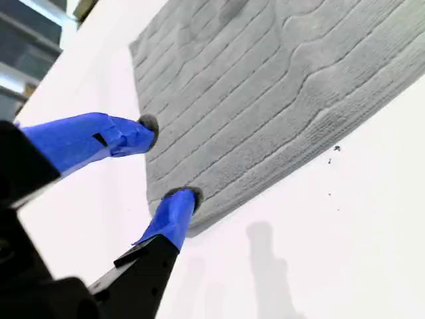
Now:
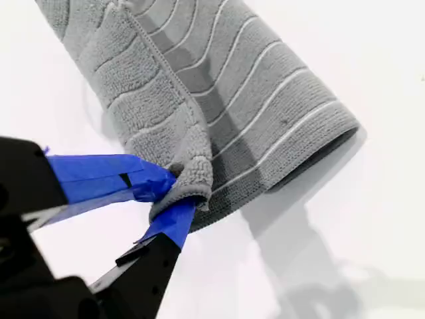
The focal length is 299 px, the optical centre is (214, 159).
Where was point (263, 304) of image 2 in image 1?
out of view
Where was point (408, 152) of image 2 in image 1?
[303, 201]
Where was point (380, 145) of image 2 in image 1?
[285, 192]
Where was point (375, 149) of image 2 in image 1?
[281, 195]
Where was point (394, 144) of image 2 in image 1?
[295, 193]
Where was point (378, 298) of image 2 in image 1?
out of view
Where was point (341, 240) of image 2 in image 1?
[243, 275]
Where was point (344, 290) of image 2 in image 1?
out of view
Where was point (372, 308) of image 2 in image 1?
out of view
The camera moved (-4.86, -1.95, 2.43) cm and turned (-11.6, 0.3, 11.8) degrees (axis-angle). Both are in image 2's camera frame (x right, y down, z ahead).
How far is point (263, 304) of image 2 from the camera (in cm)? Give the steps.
In image 1: out of view, so can't triangulate
Estimated depth: about 21.2 cm
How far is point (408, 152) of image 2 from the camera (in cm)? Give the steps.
In image 1: (303, 201)
Lens distortion: small
Corrected for the turn = (303, 201) rotated by (11.6, -0.3, -11.8) degrees = (302, 122)
Disparity in x = 302 - 408 = -106 px
Pixels from centre = 302 - 214 = 88 px
Depth = (focal length * move right - pixels from centre * move ahead) / disparity = (299 * (-4.86) - 88 * 2.43) / (-106) = (-1453.14 - 213.84) / (-106) = -1666.98 / (-106) = 15.7 cm
